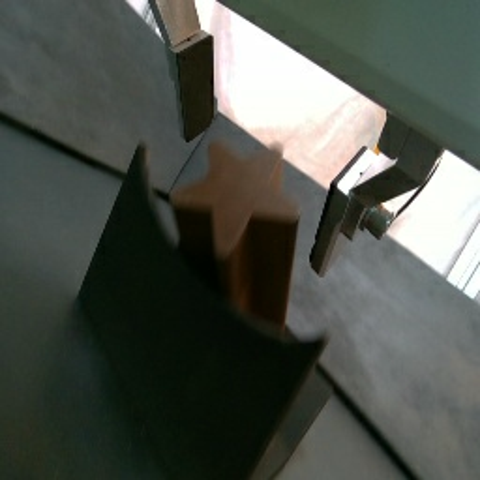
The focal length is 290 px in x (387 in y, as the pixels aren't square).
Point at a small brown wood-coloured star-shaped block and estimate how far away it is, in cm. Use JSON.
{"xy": [237, 225], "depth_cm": 12.0}
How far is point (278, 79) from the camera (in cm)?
62.5
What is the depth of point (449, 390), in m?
0.295
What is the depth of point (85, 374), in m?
0.132
